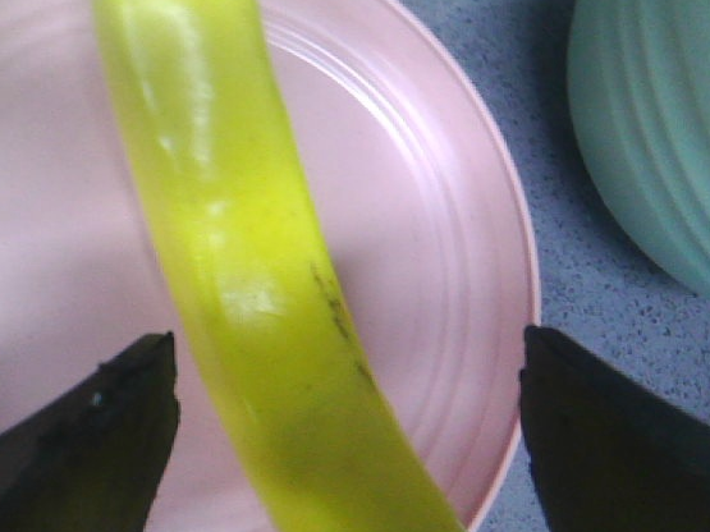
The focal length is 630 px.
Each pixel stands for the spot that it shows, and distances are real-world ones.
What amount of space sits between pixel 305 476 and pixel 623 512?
7.7cm

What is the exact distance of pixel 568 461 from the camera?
10.1 cm

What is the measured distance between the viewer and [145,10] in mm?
127

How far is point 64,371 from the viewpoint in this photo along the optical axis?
0.16 m

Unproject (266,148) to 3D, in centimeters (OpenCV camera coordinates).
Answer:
(-2.0, -2.7, 14.3)

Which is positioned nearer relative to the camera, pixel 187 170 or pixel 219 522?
pixel 187 170

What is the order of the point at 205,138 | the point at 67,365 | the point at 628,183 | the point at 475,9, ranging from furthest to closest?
1. the point at 475,9
2. the point at 628,183
3. the point at 67,365
4. the point at 205,138

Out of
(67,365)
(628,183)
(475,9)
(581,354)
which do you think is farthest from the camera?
(475,9)

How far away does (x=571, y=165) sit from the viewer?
0.25 meters

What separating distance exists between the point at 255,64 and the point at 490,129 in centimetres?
9.1

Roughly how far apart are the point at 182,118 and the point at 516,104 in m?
0.15

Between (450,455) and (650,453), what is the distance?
0.402 feet

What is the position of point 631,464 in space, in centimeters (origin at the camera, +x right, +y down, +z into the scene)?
(3.5, 2.5, 8.2)

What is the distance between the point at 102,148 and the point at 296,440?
0.303ft

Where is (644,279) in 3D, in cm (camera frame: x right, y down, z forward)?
(11.9, 0.5, 26.3)

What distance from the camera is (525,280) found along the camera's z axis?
20.4cm

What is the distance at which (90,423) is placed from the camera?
81 mm

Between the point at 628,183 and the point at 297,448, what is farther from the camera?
the point at 628,183

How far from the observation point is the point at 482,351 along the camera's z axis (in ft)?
0.67

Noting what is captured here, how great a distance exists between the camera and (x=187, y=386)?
0.565 feet

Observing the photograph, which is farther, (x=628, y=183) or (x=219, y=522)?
(x=628, y=183)

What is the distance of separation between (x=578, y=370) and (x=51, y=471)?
2.85 inches

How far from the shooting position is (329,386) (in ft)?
0.48
